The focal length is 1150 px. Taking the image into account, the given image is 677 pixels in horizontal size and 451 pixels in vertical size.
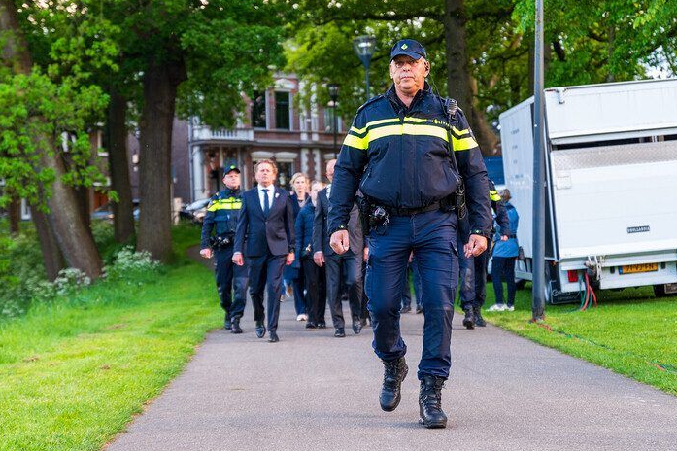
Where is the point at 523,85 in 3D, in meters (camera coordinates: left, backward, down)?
(-6.19, -38.47, -4.70)

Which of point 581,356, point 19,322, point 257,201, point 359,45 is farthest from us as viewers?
point 359,45

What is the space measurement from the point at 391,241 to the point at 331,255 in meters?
6.73

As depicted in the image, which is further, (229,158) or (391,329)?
(229,158)

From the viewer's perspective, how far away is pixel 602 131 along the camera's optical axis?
16.4 metres

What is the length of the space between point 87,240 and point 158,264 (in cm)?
228

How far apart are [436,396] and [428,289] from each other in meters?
0.65

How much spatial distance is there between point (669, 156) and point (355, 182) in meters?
10.5

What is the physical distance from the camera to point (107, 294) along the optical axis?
23.2 meters

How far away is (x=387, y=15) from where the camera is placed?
97.8 ft

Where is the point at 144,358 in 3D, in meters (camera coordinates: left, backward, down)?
(1.86, -10.98, 1.27)

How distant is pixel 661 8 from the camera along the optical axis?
18077mm

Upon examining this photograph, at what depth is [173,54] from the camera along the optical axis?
29.4 meters

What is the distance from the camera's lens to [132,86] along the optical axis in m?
32.5

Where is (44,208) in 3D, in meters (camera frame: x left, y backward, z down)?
(6.67, -25.93, -0.38)

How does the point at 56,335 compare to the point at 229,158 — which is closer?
the point at 56,335

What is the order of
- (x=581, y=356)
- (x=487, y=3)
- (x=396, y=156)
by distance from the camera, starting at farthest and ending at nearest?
(x=487, y=3) > (x=581, y=356) > (x=396, y=156)

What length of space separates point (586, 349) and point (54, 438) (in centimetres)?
571

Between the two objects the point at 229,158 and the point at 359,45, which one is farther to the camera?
the point at 229,158

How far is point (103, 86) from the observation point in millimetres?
32278

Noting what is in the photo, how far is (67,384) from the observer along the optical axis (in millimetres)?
9003

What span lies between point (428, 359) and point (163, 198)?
23.7 metres

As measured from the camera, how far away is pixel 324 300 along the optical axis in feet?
48.6
